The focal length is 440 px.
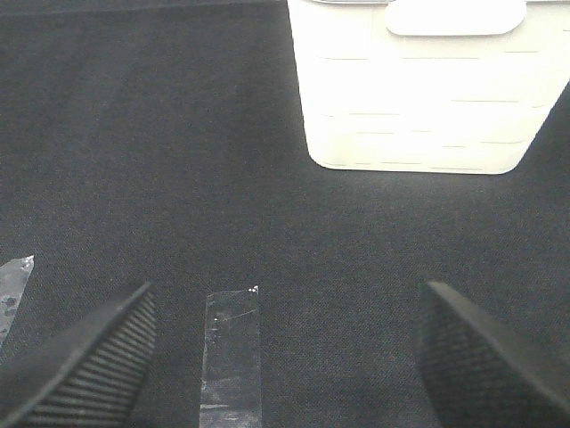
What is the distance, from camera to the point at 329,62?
354 millimetres

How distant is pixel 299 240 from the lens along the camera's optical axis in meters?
0.411

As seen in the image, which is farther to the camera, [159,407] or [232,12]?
[232,12]

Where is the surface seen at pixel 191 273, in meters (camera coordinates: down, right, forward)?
(0.066, -0.083, 0.394)

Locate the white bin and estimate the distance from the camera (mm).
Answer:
[410, 107], 384 mm

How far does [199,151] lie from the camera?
19.33 inches

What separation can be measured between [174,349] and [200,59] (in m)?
0.395

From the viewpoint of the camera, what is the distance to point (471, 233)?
1.331ft

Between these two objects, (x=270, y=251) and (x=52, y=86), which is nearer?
(x=270, y=251)

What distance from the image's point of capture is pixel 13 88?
58.2cm

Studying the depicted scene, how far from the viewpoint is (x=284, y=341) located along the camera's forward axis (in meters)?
0.351

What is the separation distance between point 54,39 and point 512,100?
0.610 metres

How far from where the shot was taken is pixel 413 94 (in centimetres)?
37.0

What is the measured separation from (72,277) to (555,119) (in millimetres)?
518

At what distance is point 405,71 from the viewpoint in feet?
1.159

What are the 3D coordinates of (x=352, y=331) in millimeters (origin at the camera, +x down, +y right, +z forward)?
(105, 53, 354)

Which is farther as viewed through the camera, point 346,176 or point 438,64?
point 346,176

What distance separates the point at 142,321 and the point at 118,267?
0.323 meters
